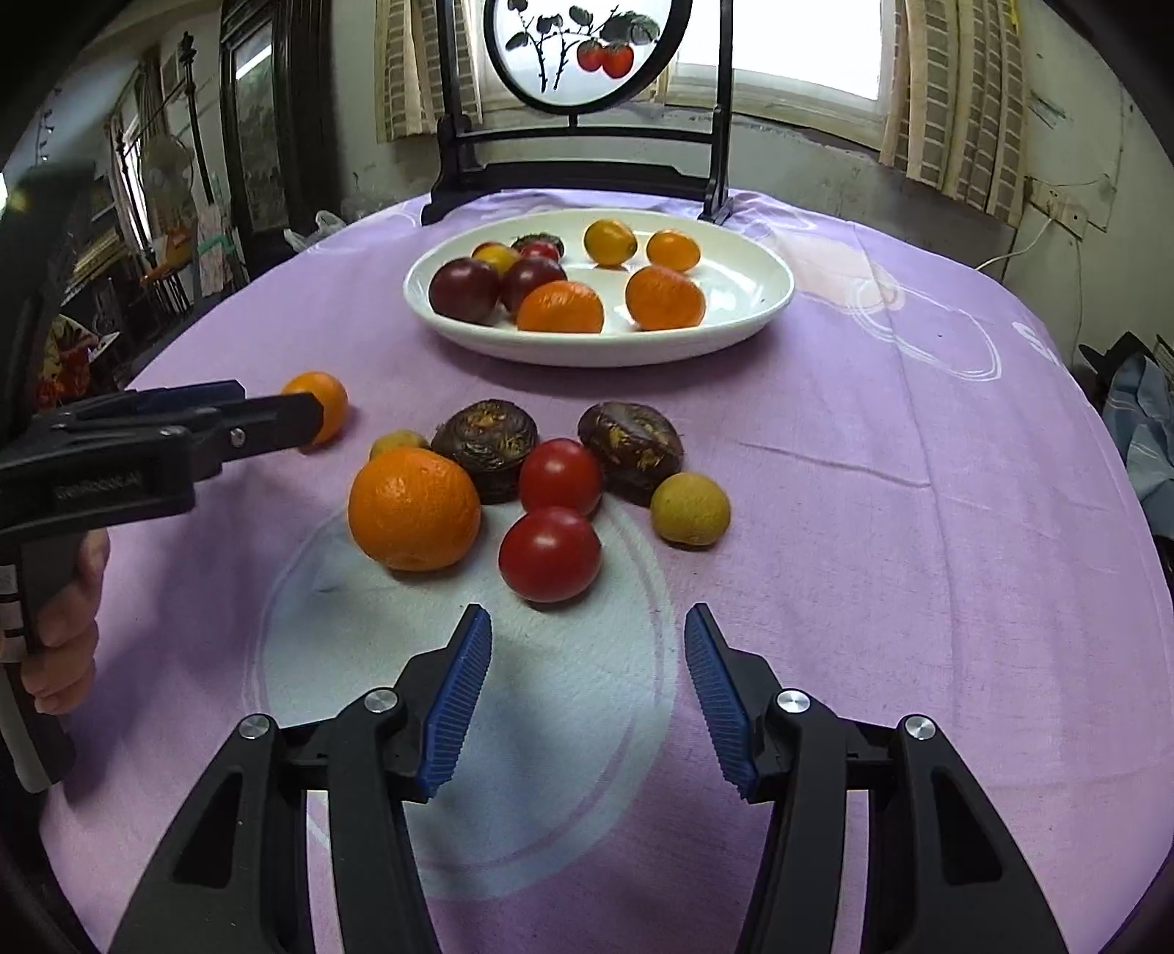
> I'm curious how wide the round red tomato at (552, 555) is. In centimeters, please. No need to be exact.
About 3 cm.
> How far is the round red tomato at (552, 555) from where the picture was taken in centimeters? No need to be exact.
About 13 cm.
> Given the white plate at (743, 279) and the small orange at (662, 299), return the one closer to the camera.
The small orange.
